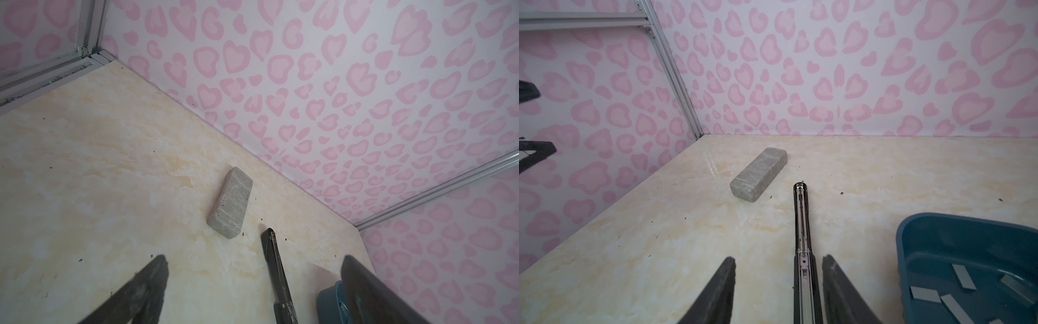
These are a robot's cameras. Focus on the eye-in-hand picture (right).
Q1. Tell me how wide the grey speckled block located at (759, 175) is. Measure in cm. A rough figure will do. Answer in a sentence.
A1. The real width of the grey speckled block located at (759, 175) is roughly 7 cm.

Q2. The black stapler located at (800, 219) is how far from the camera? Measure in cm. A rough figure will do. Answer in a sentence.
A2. The black stapler located at (800, 219) is at a depth of 31 cm.

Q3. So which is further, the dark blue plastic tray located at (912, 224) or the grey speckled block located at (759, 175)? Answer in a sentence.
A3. Between the dark blue plastic tray located at (912, 224) and the grey speckled block located at (759, 175), the greater distance from the camera belongs to the grey speckled block.

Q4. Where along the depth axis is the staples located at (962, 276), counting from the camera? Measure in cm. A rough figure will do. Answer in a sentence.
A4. The staples located at (962, 276) has a depth from the camera of 22 cm.

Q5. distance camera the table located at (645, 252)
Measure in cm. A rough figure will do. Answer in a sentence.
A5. In this image, the depth of the table located at (645, 252) is roughly 34 cm.

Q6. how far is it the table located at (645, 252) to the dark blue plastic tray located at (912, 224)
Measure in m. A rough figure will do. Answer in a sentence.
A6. The real-world distance between the table located at (645, 252) and the dark blue plastic tray located at (912, 224) is approximately 0.44 m.

